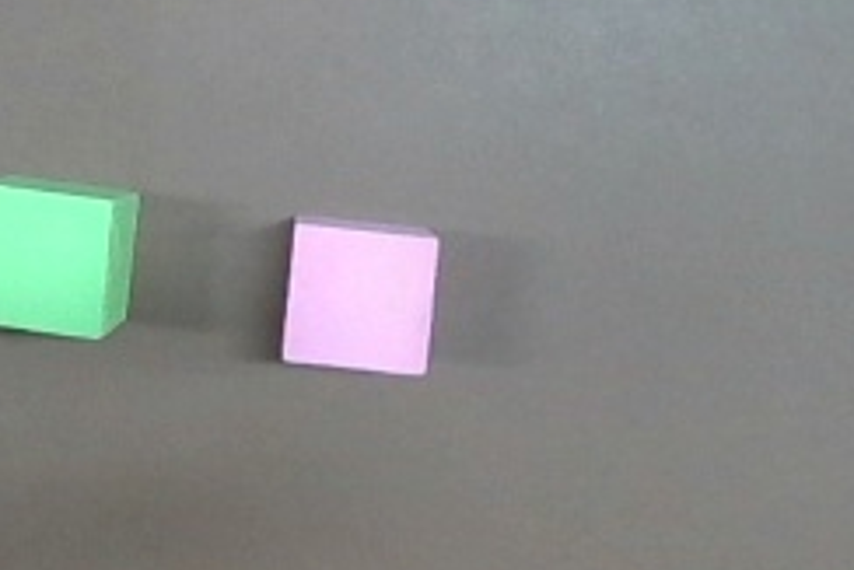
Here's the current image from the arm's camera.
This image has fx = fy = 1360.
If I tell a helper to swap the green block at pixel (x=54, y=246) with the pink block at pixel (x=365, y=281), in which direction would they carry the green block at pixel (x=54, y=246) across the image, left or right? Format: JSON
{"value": "right"}
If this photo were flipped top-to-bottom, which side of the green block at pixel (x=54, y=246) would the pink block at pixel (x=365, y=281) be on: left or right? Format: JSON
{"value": "right"}
